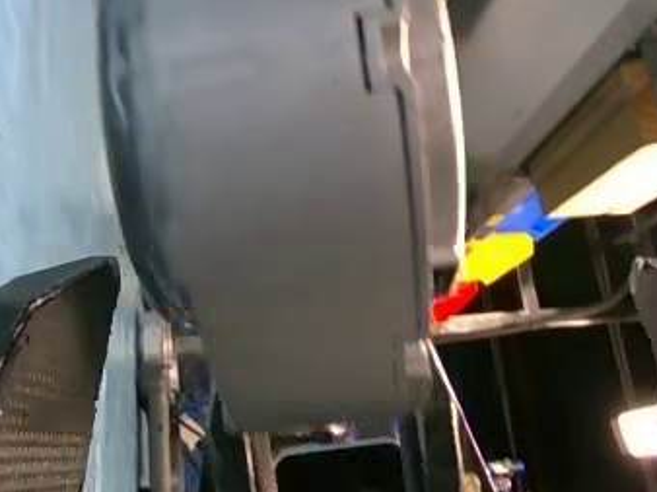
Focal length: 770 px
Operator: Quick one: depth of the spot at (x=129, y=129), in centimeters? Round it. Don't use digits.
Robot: Eight centimetres
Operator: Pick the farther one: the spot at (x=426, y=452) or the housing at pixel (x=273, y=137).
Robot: The spot at (x=426, y=452)
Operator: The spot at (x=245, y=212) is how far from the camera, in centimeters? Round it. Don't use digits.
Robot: Eight centimetres
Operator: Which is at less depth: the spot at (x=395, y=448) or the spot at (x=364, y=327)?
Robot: The spot at (x=364, y=327)
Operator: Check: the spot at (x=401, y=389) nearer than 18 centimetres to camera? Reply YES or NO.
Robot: YES
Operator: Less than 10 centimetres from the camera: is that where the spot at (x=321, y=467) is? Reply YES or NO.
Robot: NO
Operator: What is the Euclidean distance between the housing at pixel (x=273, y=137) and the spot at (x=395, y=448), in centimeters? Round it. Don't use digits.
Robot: Twelve centimetres
